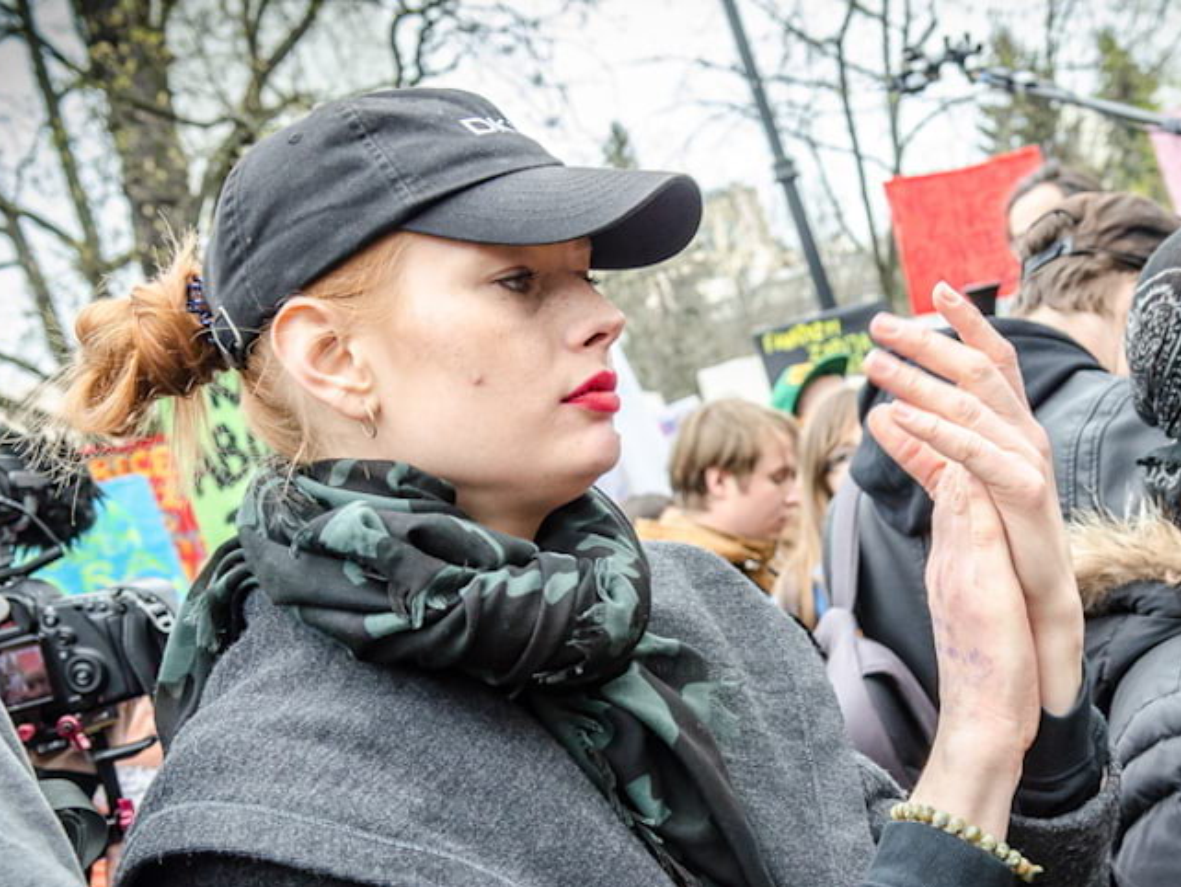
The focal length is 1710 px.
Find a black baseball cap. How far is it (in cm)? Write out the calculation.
Position in the image: (418, 192)
Edge pixels: (216, 218), (687, 177)
Span in pixels = sqrt((687 - 216)^2 + (218 - 177)^2) = 473 px
Actual span: about 24.7 cm
Depth = focal length * actual span / span in pixels = 1710 * 24.7 / 473 = 89.3 cm
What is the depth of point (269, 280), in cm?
89.2
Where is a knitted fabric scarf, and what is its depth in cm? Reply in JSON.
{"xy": [506, 643], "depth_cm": 83.3}
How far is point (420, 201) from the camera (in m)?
0.87
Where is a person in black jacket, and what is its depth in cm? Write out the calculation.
Position in the image: (1056, 396)
Edge pixels: (891, 733), (1150, 203)
Span in pixels = sqrt((1150 - 891)^2 + (733 - 203)^2) = 590 px
Actual span: about 51.4 cm
Depth = focal length * actual span / span in pixels = 1710 * 51.4 / 590 = 149.0 cm
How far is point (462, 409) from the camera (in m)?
0.89
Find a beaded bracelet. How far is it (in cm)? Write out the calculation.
Position in the image: (970, 838)
Edge pixels: (896, 805), (1042, 871)
Span in pixels = sqrt((1042 - 896)^2 + (871 - 805)^2) = 160 px
Actual span: about 7.8 cm
Depth = focal length * actual span / span in pixels = 1710 * 7.8 / 160 = 83.4 cm
